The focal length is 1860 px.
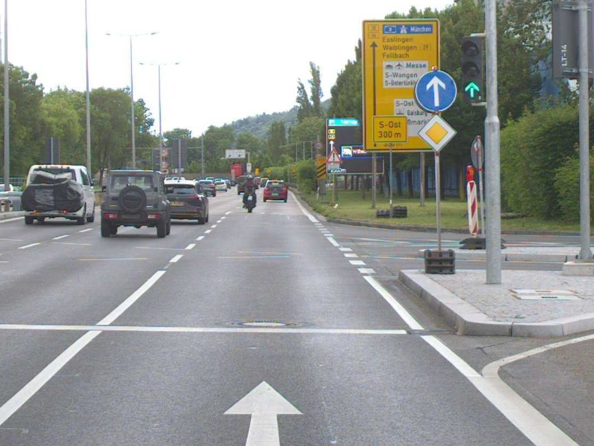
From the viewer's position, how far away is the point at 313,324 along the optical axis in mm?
20083

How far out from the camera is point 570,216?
56.4m

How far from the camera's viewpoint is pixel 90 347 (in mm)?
16719

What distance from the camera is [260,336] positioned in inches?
730

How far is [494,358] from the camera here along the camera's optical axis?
53.2 ft

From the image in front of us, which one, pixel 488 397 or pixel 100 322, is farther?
pixel 100 322

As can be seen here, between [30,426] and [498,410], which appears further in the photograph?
[498,410]

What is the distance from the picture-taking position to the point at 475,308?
20.3m

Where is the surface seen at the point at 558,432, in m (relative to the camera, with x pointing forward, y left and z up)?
(11.48, -1.61, -1.28)

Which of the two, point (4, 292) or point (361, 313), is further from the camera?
point (4, 292)

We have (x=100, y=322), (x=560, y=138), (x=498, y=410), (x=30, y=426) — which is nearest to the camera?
(x=30, y=426)

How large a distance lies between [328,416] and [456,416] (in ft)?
2.78

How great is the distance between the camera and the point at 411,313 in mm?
21438

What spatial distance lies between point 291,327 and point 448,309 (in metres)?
3.17

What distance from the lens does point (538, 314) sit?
64.1 ft

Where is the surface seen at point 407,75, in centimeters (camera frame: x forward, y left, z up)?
(7817, -464, 615)

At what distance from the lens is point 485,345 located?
17.4 m

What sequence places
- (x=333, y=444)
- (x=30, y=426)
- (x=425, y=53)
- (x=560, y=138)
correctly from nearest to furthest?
(x=333, y=444)
(x=30, y=426)
(x=560, y=138)
(x=425, y=53)

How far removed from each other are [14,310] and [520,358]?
282 inches

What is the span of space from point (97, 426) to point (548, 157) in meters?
45.7

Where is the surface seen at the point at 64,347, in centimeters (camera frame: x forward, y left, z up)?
(1687, 210, -112)

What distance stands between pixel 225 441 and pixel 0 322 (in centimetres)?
868

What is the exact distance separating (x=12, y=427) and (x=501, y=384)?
4291 millimetres
